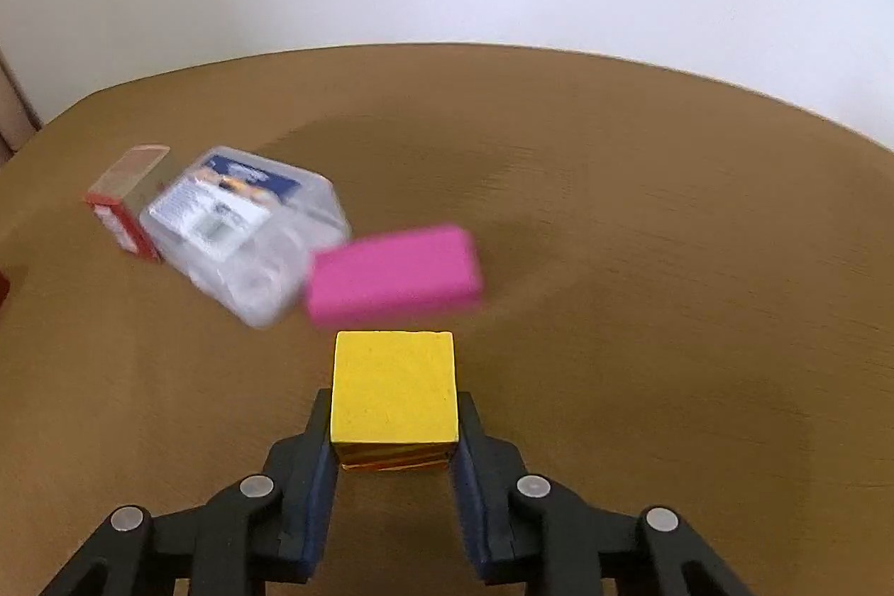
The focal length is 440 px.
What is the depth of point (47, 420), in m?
0.152
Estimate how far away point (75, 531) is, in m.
0.117
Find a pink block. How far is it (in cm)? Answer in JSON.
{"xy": [396, 274], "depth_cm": 14.6}
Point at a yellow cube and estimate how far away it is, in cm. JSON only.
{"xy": [394, 387], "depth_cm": 10.1}
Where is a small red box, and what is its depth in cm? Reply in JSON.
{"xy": [127, 210], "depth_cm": 17.1}
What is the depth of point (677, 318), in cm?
13.1
